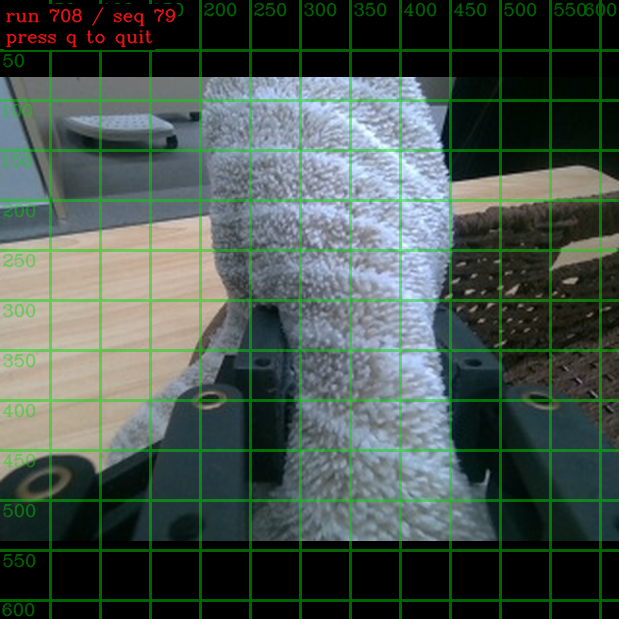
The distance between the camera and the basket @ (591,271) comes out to 26.3 cm.
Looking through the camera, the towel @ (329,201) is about 8.7 cm away.
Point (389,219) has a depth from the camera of 8.8 cm.
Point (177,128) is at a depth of 191.6 cm.
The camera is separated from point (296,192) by 8.7 cm.
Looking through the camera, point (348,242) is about 8.5 cm away.
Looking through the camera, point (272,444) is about 7.6 cm away.
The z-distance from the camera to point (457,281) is 21.3 cm.
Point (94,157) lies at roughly 163.5 cm from the camera.
